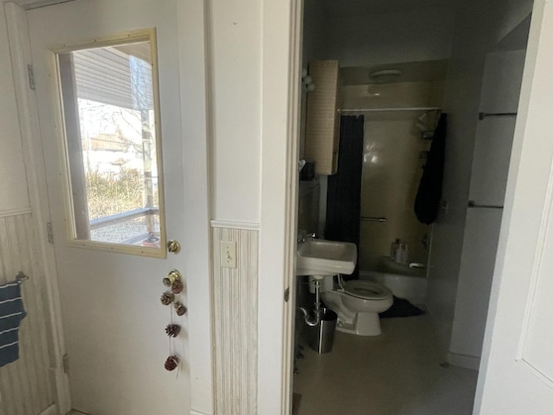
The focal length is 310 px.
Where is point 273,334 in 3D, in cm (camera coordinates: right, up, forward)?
(-2, -50, 118)

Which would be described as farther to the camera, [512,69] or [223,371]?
[512,69]

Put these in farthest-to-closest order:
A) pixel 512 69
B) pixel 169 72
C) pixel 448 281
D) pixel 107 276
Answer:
pixel 448 281 → pixel 512 69 → pixel 107 276 → pixel 169 72

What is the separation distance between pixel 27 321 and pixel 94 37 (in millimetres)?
1354

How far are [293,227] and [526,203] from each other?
26.9 inches

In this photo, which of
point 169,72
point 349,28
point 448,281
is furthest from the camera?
point 349,28

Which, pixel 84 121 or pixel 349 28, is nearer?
pixel 84 121

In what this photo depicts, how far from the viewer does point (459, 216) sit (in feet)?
7.28

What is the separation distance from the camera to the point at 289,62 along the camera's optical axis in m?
1.01

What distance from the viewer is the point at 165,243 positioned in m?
1.29

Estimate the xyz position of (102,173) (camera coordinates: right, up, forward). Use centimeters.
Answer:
(-79, 15, 136)

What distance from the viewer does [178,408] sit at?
4.67 feet

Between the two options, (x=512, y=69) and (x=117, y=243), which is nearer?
(x=117, y=243)

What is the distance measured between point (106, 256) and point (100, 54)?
2.89 feet

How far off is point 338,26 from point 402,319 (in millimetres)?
2754

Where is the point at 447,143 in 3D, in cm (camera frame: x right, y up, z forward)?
(141, 53, 261)

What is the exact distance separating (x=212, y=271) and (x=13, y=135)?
1099mm

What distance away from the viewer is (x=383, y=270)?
11.2ft

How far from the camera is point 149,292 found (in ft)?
4.47

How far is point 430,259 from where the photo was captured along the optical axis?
298cm

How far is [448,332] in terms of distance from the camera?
7.40 ft

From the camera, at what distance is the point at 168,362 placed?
1.31 meters

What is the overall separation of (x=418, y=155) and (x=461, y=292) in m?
1.58
